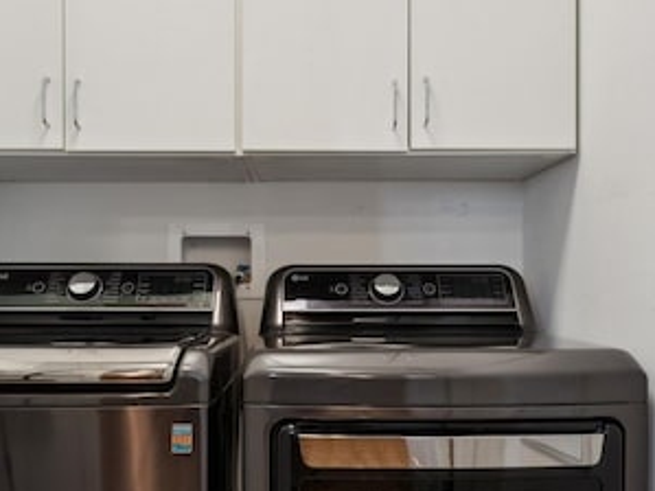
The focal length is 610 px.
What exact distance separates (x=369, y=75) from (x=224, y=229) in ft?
1.82

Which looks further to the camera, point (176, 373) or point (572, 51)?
point (572, 51)

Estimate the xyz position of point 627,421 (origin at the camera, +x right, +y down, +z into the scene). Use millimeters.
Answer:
(473, 282, 948)

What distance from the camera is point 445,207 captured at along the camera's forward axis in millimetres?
1614

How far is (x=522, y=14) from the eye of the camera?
1.30 metres

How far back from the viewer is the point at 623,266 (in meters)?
1.09

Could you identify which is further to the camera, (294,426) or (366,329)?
(366,329)

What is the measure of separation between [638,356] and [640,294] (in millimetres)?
104

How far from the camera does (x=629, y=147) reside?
1.09 m

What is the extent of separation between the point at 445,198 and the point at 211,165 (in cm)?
62

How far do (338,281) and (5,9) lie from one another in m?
0.88

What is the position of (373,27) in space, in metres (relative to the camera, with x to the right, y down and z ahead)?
(0.09, -0.43, 1.29)

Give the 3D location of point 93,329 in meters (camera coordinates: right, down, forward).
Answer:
(-0.53, 0.19, 1.34)

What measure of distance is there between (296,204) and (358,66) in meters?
0.43

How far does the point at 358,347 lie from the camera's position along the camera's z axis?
102cm

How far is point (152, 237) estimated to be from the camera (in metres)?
1.58

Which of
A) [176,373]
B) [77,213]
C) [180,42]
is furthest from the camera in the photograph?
[77,213]

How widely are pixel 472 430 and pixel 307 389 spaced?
27 cm

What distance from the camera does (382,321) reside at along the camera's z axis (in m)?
1.36

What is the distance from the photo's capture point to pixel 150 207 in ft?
5.21

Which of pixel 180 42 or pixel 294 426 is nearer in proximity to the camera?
pixel 294 426

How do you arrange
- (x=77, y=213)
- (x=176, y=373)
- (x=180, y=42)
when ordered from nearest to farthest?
1. (x=176, y=373)
2. (x=180, y=42)
3. (x=77, y=213)

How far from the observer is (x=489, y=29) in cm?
130
